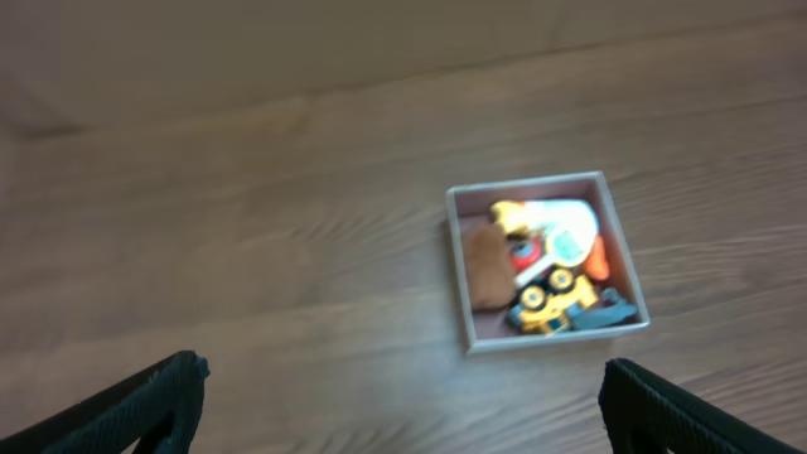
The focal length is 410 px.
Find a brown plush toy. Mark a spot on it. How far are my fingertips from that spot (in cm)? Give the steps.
Where the fingertips would meet: at (401, 373), depth ≈ 9.5 cm
Brown plush toy: at (488, 269), depth ≈ 47.8 cm
Forward = object depth − fingertip depth = 47.8 − 9.5 = 38.3 cm
Right of the fingertips ≈ 9.8 cm
Down from the fingertips ≈ 1.4 cm
Straight-line distance = √(forward² + right² + down²) = √(38.3² + 9.8² + 1.4²) = 39.6 cm
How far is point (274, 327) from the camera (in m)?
0.550
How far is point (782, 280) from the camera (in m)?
0.534
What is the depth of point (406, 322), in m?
0.542
